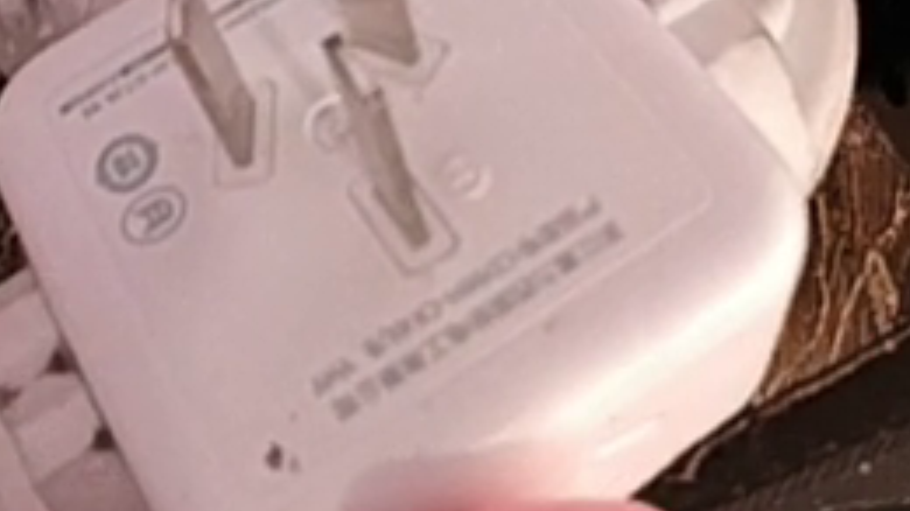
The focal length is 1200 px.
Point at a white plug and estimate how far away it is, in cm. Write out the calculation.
Pixel: (404, 236)
Opposite edges: (113, 436), (664, 33)
Size in the image = √((664 - 113)² + (436 - 33)²) = 683 px
Physical size ≈ 5.4 cm
Distance = focal length · physical size / size in the image = 1200 · 5.4 / 683 = 9.5 cm
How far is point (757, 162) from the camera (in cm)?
9.3
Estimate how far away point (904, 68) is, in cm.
17.9
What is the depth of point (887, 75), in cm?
18.6
